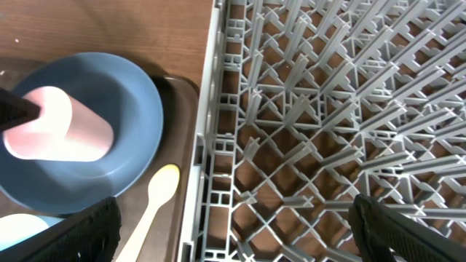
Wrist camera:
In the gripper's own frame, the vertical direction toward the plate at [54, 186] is down.
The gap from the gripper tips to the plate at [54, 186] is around 30 cm.
